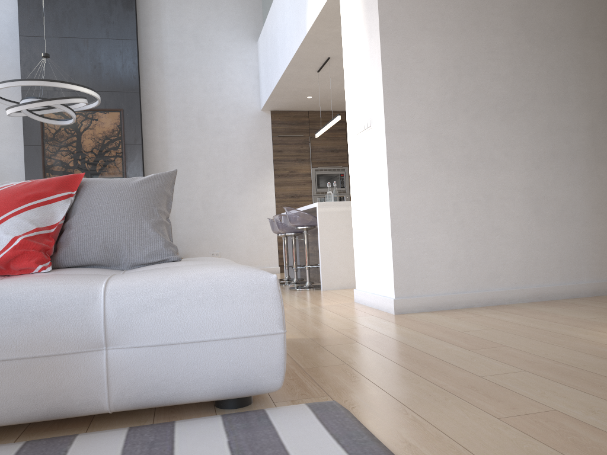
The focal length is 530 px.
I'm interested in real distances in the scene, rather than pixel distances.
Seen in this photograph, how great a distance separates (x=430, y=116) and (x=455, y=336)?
153 centimetres

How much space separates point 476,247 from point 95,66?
5.95 meters

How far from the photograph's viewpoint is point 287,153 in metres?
8.10

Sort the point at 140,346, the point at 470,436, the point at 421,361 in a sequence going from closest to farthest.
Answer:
the point at 470,436, the point at 140,346, the point at 421,361

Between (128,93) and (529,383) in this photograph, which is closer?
(529,383)

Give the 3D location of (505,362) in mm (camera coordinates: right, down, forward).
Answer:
(761, 509, 1983)

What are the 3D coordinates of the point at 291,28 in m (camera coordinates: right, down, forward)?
(-0.13, -2.18, 5.76)

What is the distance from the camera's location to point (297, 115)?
321 inches

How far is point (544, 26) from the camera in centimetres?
363

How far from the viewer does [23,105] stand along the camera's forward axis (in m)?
4.95

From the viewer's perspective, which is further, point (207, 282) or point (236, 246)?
point (236, 246)

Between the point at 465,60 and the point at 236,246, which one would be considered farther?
the point at 236,246

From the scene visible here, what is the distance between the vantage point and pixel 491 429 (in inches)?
52.3

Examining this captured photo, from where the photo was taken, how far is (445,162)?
11.2 ft

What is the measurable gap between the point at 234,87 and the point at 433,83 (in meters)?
5.05

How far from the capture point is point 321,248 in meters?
5.04

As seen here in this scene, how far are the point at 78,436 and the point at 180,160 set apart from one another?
6.63 metres

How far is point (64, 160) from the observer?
278 inches

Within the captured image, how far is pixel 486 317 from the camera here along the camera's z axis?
9.89 feet

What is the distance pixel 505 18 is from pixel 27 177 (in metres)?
6.11

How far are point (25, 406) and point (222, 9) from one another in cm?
759

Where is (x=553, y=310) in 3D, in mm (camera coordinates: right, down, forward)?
(1482, 494, 3119)

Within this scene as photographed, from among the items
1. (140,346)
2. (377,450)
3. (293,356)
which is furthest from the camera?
(293,356)
